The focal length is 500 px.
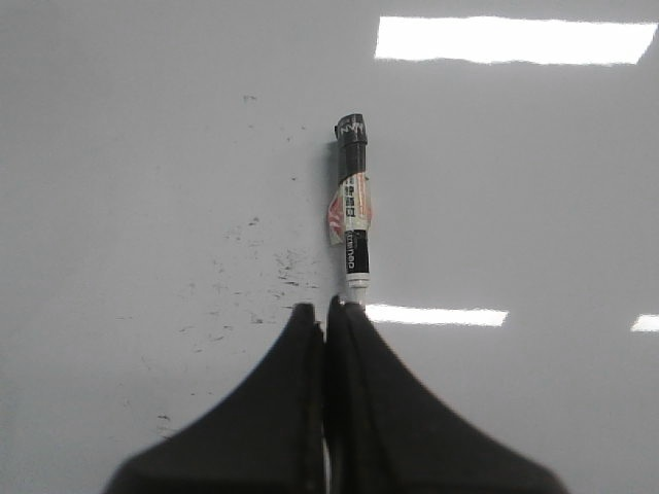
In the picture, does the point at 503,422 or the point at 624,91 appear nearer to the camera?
the point at 503,422

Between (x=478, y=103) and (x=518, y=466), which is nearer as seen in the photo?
(x=518, y=466)

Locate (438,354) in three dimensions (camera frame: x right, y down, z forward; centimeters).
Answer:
(7.1, 8.6, 33.3)

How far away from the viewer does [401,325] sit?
1.104 ft

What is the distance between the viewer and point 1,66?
358 mm

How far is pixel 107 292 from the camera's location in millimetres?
330

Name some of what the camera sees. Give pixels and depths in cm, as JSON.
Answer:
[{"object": "black-and-white marker", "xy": [355, 216], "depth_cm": 32.6}, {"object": "whiteboard", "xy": [535, 185], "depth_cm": 36.3}]

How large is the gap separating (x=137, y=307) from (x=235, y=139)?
0.131 metres

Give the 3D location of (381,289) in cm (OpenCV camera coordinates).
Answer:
(3.5, 4.4, 34.1)

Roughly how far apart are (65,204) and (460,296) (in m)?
0.273

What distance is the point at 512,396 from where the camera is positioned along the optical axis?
1.082 feet

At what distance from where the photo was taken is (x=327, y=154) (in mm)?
361

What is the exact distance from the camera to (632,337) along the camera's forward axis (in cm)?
34.2

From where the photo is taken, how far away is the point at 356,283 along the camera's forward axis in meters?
0.316

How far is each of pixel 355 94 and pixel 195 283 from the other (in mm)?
177

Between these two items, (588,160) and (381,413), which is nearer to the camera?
(381,413)

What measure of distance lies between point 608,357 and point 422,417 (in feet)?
1.052

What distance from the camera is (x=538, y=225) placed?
0.357 m
